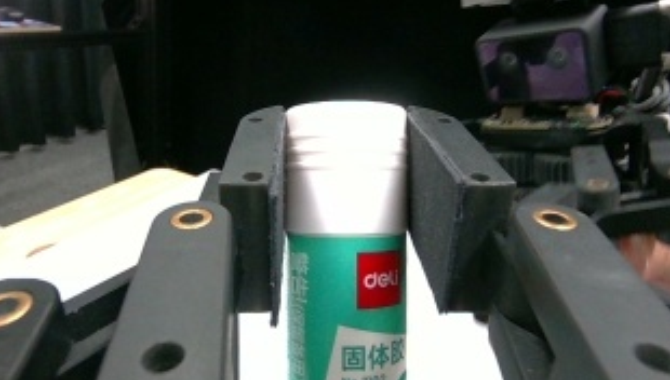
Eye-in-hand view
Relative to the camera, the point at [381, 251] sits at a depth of 9.8 cm.
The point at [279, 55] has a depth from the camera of 114.2 cm.
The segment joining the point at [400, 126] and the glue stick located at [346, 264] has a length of 3.1 cm.
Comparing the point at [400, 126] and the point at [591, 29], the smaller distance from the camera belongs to the point at [400, 126].
